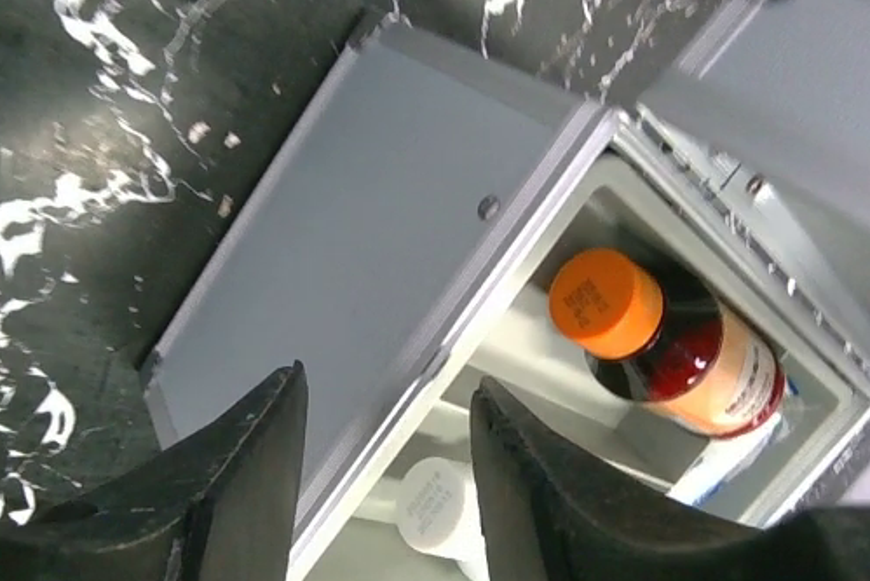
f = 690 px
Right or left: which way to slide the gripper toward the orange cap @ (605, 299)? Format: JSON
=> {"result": "right"}
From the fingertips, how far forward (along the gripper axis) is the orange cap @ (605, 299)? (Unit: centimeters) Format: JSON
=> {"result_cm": 4.0}
